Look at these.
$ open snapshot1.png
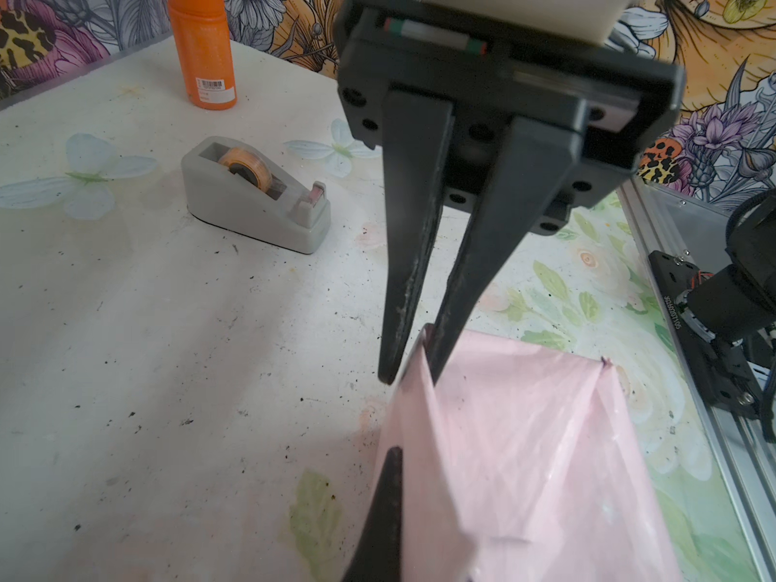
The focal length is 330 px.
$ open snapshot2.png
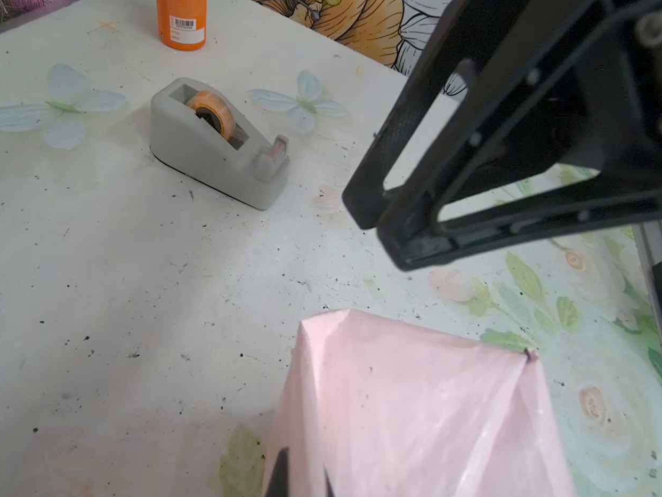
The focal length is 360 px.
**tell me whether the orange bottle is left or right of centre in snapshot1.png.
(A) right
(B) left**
(B) left

